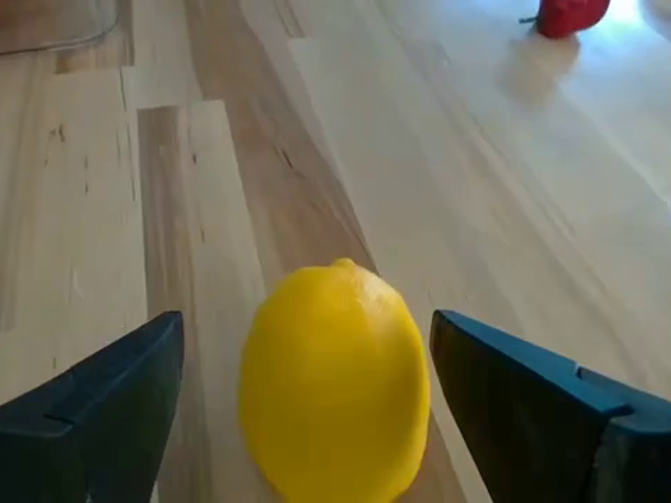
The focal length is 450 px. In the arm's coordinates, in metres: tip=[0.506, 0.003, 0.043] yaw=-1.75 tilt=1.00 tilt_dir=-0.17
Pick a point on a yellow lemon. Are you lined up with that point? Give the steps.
Yellow lemon: at (334, 369)
Where the gripper would land, going straight down: (316, 330)
Gap right in the image: about 0.005 m
Gap up in the image: about -0.009 m
Image right, in the arm's axes = (cos(yaw), sin(yaw)) = (cos(-1.75), sin(-1.75)) = (-0.178, -0.984)
Image up, in the arm's axes = (-sin(yaw), cos(yaw)) = (0.984, -0.178)
Move = gap right * image right + gap up * image up = 0.005 * (-0.178, -0.984) + (-0.009) * (0.984, -0.178) = (-0.010, -0.003) m
Target = tip + move = (0.506, 0.003) + (-0.010, -0.003) = (0.496, 0.000) m
Length of the move = sqrt((-0.010)^2 + (-0.003)^2) = 0.010 m
Lined up (within 0.02 m)? 0.010 < 0.02, so yes
